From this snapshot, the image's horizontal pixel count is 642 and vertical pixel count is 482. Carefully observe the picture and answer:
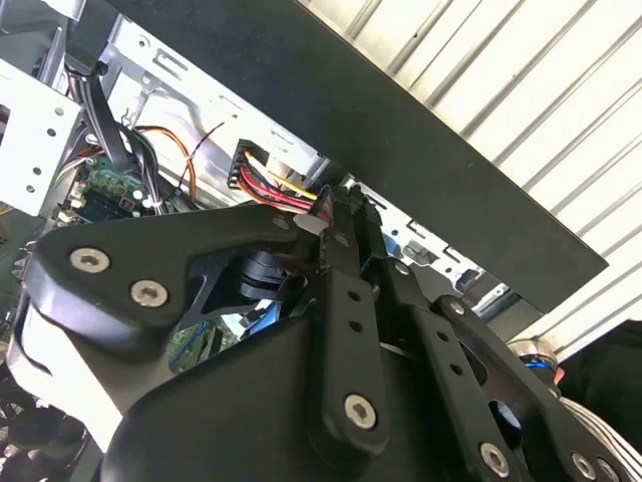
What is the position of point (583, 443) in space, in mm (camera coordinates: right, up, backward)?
(56, -44, -84)

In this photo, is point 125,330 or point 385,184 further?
point 385,184

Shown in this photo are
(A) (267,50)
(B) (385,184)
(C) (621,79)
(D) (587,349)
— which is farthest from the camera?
(D) (587,349)

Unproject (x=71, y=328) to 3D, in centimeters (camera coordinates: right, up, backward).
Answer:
(-4.0, -1.5, -6.4)

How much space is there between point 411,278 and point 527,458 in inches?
2.14

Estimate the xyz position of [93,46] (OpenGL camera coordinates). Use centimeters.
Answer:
(-7.6, 6.5, -13.3)

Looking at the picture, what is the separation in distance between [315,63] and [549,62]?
248mm

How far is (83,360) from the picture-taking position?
0.062 meters

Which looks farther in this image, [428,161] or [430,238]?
[430,238]

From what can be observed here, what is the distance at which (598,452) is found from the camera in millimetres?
84

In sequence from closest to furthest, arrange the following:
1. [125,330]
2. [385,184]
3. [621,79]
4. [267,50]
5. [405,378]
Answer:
[125,330]
[405,378]
[267,50]
[385,184]
[621,79]

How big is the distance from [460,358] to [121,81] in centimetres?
24.8

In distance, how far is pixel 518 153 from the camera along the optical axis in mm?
331

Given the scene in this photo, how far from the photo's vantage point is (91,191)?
0.326 meters

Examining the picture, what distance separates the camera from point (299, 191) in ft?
0.544

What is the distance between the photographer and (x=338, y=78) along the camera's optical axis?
0.135 metres

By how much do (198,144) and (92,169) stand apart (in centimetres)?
8.8

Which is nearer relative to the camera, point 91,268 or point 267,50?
point 91,268

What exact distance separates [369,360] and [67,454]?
40.2 centimetres

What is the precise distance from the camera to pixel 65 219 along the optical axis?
32.0cm

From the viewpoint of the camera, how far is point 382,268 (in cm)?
12.4

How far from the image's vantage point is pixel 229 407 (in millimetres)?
61

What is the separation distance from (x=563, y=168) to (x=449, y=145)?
0.252 metres
